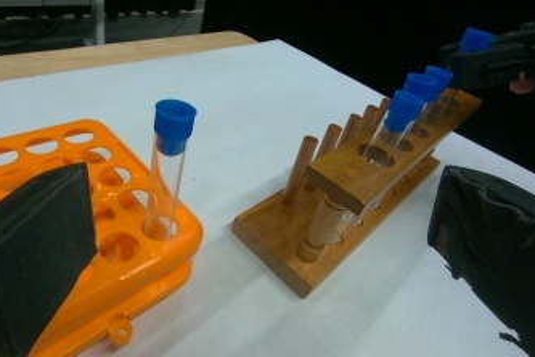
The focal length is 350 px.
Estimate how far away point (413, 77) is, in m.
0.203
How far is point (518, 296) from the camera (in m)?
0.063
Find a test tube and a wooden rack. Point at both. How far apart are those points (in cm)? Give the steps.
Test tube: at (174, 111), depth: about 13.8 cm
Wooden rack: at (334, 176), depth: about 17.8 cm
Difference in the image plane: about 8.0 cm
Depth difference = 17.8 - 13.8 = 4.0 cm
Total distance = sqrt(difference in the image plane^2 + depth difference^2) = sqrt(8.0^2 + 4.0^2) = 8.9 cm
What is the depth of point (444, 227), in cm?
7.9
